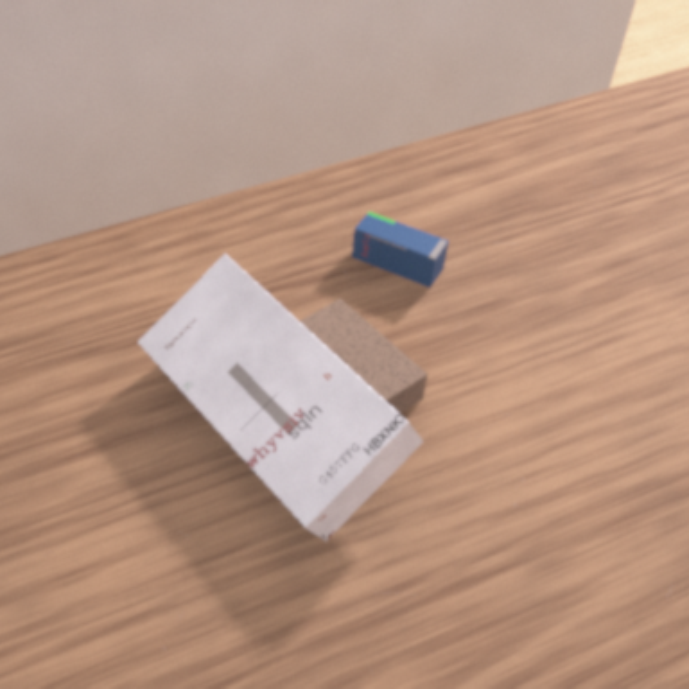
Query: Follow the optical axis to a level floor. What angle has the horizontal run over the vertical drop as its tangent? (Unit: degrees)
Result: 43°
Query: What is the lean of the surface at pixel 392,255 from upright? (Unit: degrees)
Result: 0°
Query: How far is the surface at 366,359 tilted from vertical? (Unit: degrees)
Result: 90°
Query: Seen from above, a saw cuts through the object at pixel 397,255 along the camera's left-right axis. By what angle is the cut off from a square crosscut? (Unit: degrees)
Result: 66°
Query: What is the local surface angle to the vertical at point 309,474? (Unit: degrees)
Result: 62°
